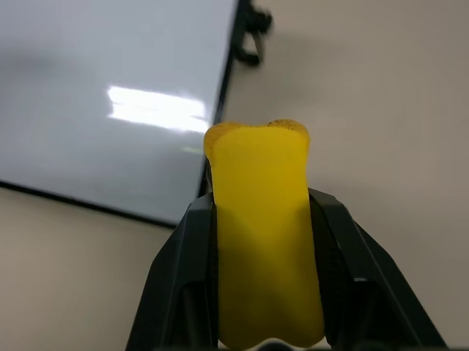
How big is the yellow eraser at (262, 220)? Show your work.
Actual size: about 5.8 cm
Opposite edges: (255, 126), (271, 337)
Size in the image = sqrt((271 - 255)^2 + (337 - 126)^2) = 212 px
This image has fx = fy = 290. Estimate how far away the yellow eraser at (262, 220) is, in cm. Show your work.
Depth = focal length * actual size / size in the image = 290 * 5.8 / 212 = 7.9 cm
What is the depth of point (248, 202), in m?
0.081
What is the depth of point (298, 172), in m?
0.086
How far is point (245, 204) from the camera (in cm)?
8.1
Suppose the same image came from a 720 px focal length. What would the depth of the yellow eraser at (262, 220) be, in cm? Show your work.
Depth = focal length * actual size / size in the image = 720 * 5.8 / 212 = 19.7 cm
